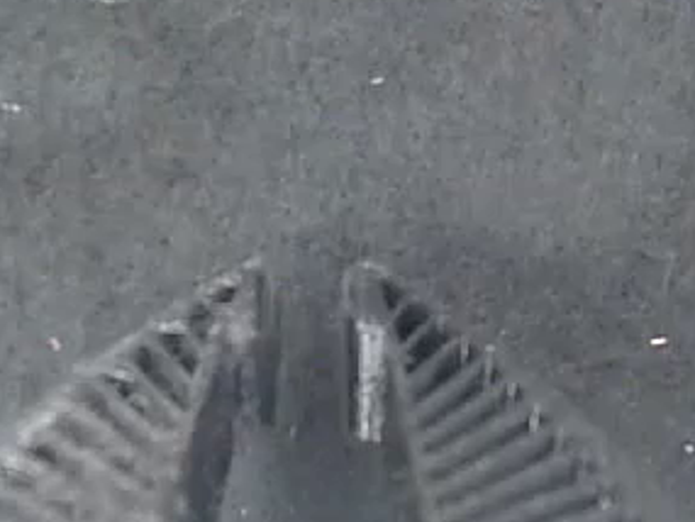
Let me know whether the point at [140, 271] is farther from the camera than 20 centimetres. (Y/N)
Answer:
N
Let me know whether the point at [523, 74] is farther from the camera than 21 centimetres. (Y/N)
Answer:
N
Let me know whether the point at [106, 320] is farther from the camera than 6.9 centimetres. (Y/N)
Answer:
Y
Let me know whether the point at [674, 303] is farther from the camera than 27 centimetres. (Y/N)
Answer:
N
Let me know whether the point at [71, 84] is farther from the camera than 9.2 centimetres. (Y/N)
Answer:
Y
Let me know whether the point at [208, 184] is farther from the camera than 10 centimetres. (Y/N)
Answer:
Y
